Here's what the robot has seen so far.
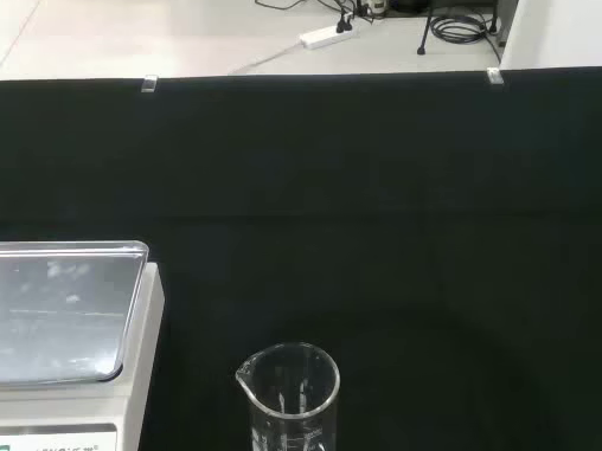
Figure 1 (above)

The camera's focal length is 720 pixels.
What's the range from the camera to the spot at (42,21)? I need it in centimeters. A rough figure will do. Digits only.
314
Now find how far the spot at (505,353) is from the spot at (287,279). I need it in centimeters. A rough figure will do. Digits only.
22
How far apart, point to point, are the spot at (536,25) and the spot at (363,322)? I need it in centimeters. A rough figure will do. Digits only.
157
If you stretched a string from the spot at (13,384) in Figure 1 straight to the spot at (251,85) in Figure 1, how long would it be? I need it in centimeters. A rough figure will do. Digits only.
60
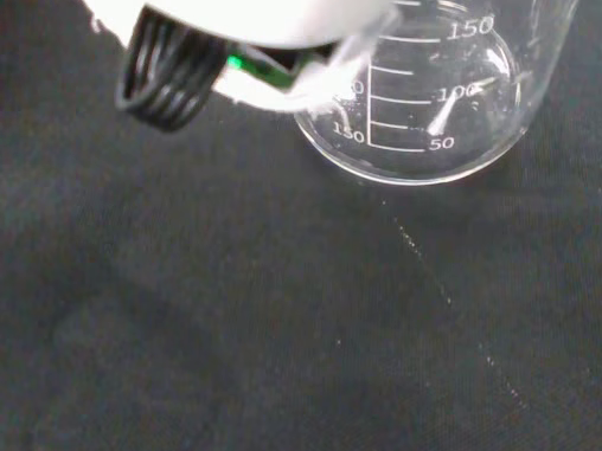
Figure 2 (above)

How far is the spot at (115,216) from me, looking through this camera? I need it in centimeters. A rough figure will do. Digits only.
17
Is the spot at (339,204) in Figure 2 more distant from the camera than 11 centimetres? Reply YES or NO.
YES
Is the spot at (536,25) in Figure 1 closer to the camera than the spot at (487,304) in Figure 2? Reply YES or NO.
NO
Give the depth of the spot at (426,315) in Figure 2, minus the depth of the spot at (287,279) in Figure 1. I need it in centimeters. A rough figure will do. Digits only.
-57
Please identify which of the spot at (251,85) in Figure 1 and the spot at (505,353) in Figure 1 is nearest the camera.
spot at (505,353) in Figure 1
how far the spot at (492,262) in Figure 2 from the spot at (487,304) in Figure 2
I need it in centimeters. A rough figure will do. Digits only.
1
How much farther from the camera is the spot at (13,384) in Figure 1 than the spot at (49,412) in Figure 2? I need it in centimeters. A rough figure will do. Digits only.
40
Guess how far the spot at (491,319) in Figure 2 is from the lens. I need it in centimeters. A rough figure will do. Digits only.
16
